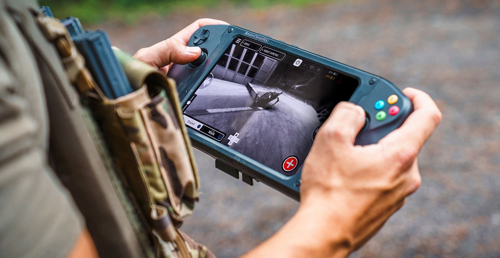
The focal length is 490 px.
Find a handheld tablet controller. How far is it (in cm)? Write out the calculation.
Location: (272, 103)
Opposite edges: (178, 91), (406, 115)
Size in the image = sqrt((406 - 178)**2 + (115 - 91)**2) = 229 px
True size ~ 23.0 cm
Distance from the camera = focal length * true size / size in the image = 490 * 23.0 / 229 = 49.2 cm
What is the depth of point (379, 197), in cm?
39.1
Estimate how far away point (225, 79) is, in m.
0.52
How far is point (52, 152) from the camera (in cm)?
34.2
